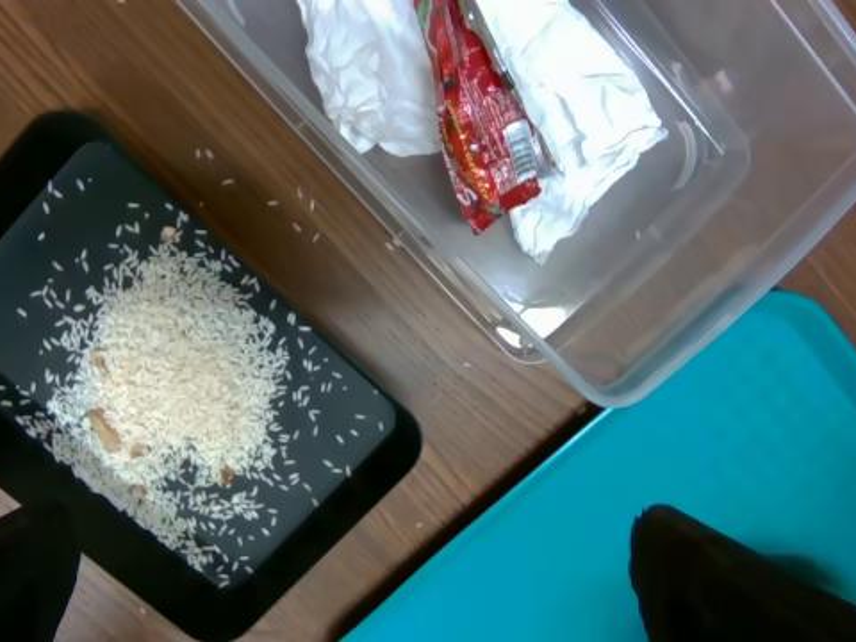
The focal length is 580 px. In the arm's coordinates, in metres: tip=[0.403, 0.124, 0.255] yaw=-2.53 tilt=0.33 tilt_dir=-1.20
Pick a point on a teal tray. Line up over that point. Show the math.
Teal tray: at (771, 443)
Going straight down, the gripper lands at: (323, 318)
Gap right in the picture ≈ 0.297 m
Gap up in the picture ≈ -0.085 m
Picture right, in the arm's axes = (cos(yaw), sin(yaw)) = (cos(-2.53), sin(-2.53)) = (-0.819, -0.574)
Picture up, in the arm's axes = (-sin(yaw), cos(yaw)) = (0.574, -0.819)
Move = gap right × picture right + gap up × picture up = 0.297 × (-0.819, -0.574) + (-0.085) × (0.574, -0.819) = (-0.292, -0.101) m
New position = tip + move = (0.403, 0.124) + (-0.292, -0.101) = (0.111, 0.023) m
Distance to move = √((-0.292)² + (-0.101)²) = 0.309 m
Lined up before moving (within 0.02 m)? 0.309 ≥ 0.02, so no
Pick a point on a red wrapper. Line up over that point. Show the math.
Red wrapper: at (489, 134)
Going straight down, the gripper lands at: (323, 318)
Gap right in the picture ≈ 0.089 m
Gap up in the picture ≈ 0.105 m
Picture right, in the arm's axes = (cos(yaw), sin(yaw)) = (cos(-2.53), sin(-2.53)) = (-0.819, -0.574)
Picture up, in the arm's axes = (-sin(yaw), cos(yaw)) = (0.574, -0.819)
Move = gap right × picture right + gap up × picture up = 0.089 × (-0.819, -0.574) + 0.105 × (0.574, -0.819) = (-0.013, -0.137) m
New position = tip + move = (0.403, 0.124) + (-0.013, -0.137) = (0.390, -0.013) m
Distance to move = √((-0.013)² + (-0.137)²) = 0.138 m
Lined up before moving (within 0.02 m)? 0.138 ≥ 0.02, so no
